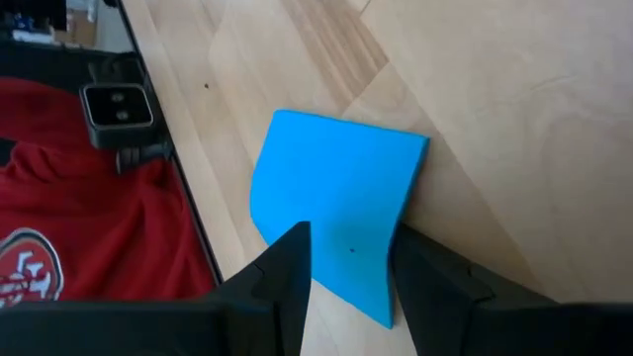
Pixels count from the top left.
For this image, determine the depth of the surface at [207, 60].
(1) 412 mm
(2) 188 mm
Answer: 2
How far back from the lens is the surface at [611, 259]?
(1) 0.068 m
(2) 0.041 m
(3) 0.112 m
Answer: 1
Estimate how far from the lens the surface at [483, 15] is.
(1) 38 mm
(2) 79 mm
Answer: 2
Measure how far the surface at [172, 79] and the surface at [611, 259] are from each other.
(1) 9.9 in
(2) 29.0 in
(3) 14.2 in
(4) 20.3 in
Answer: 1
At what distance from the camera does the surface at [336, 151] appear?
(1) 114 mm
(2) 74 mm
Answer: 1
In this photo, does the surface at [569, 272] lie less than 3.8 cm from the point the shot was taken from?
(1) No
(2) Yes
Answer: 1
